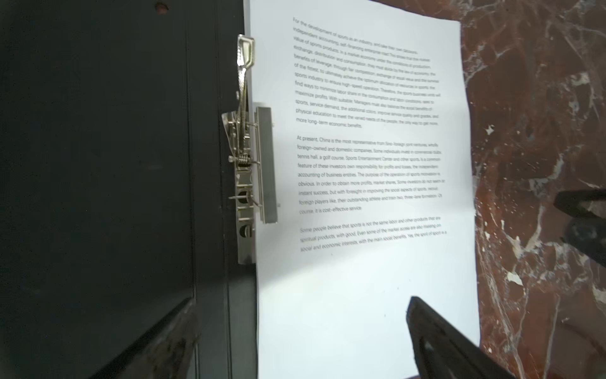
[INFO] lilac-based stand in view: No
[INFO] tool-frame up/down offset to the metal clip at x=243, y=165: Up by 3.4 centimeters
